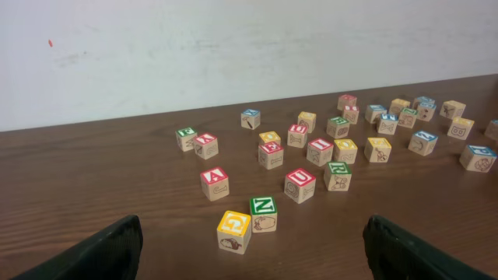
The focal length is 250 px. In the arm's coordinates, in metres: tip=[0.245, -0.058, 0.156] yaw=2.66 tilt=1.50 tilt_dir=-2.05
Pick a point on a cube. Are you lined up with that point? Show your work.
Cube: pixel (234, 232)
Going straight down, the gripper lands: below the picture
Offset right in the picture ≈ -0.017 m
Offset up in the picture ≈ 0.113 m
Picture right, in the arm's axes = (cos(yaw), sin(yaw)) = (cos(2.66), sin(2.66)) = (-0.886, 0.463)
Picture up, in the arm's axes = (-sin(yaw), cos(yaw)) = (-0.463, -0.886)
Move = offset right × picture right + offset up × picture up = -0.017 × (-0.886, 0.463) + 0.113 × (-0.463, -0.886) = (-0.037, -0.108) m
Target = tip + move = (0.245, -0.058) + (-0.037, -0.108) = (0.208, -0.166) m
Length of the move = √((-0.037)² + (-0.108)²) = 0.114 m
Lined up (within 0.02 m)? 0.114 ≥ 0.02, so no
